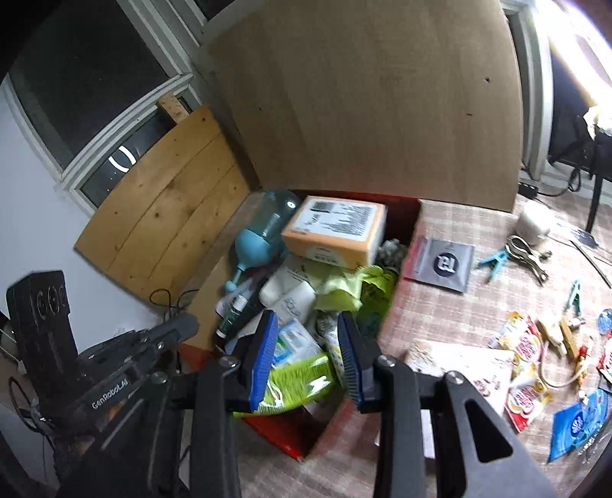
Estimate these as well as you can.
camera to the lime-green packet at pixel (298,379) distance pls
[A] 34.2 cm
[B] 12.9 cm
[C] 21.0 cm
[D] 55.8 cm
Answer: C
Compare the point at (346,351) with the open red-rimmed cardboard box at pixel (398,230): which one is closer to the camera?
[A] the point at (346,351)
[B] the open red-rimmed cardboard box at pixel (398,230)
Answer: A
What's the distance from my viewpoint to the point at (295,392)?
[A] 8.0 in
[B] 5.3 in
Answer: A
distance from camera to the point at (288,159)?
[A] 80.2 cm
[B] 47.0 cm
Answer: B
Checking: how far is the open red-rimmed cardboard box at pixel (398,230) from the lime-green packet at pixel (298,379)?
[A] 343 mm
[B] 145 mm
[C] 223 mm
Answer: C
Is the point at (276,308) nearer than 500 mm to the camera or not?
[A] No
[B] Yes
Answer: B
